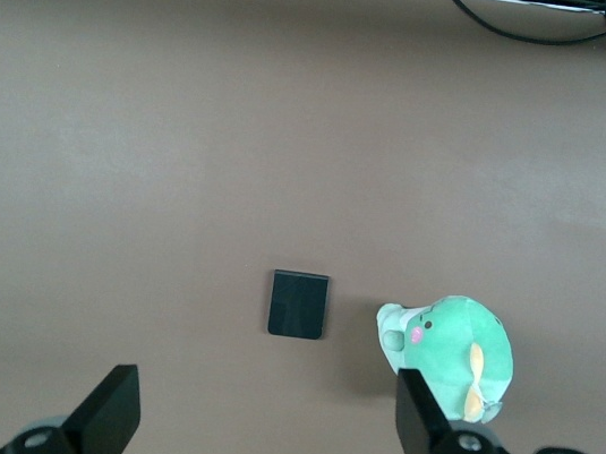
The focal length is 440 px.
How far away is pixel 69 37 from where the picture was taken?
58.1 centimetres

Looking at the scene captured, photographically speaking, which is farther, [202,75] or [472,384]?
[202,75]

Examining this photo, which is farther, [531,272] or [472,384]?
[531,272]

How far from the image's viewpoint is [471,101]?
1.917 ft

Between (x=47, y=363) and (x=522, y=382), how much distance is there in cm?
63.8

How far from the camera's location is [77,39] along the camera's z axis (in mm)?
581

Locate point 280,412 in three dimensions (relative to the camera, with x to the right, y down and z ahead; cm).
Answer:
(-3.0, 24.8, 58.7)

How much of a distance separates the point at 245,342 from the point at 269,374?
0.173ft

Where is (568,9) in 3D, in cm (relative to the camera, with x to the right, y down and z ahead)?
(35.9, -29.5, 58.4)

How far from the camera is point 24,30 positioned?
580 mm

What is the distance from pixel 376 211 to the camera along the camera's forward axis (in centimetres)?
58.5

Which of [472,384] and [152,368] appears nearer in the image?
[472,384]

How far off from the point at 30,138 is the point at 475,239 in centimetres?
61.3

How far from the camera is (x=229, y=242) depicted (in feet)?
1.918

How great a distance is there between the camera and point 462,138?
1.918ft

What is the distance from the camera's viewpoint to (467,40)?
1.915ft

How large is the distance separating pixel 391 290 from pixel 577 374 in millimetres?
274

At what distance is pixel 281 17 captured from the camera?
0.582 meters

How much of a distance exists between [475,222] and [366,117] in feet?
0.664

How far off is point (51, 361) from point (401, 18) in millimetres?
659

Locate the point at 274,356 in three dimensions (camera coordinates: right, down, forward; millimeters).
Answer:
(-38, 172, 586)
